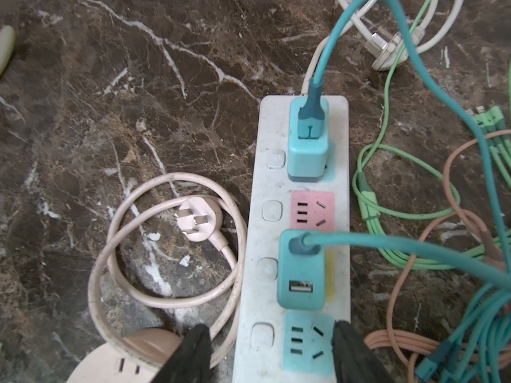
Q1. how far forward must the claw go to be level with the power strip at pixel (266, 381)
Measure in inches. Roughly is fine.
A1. 1

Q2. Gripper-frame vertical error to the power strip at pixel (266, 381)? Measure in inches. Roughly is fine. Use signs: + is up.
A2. -3

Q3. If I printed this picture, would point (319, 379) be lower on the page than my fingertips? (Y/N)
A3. Y

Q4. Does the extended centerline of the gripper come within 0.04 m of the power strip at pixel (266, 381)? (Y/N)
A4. N

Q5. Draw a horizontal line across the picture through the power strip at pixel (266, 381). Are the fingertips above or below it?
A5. above

